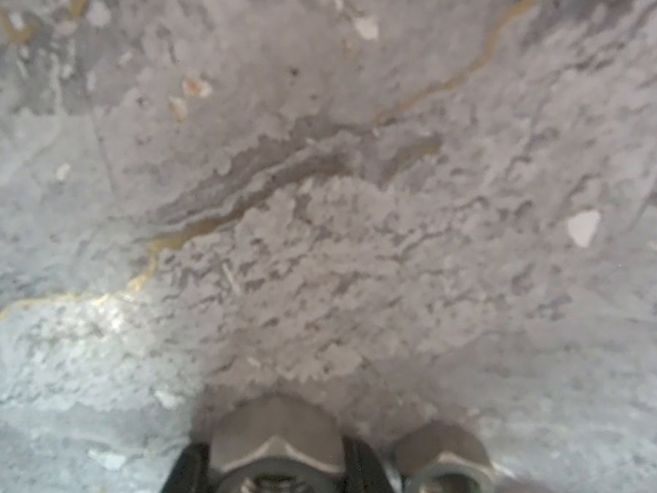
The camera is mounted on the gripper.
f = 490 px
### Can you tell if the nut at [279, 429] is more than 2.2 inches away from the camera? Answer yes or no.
Yes.

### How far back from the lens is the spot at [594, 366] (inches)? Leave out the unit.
3.7

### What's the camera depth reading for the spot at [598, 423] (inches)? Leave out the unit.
4.0

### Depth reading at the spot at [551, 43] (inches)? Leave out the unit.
2.7

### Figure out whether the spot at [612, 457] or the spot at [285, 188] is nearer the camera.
spot at [285, 188]

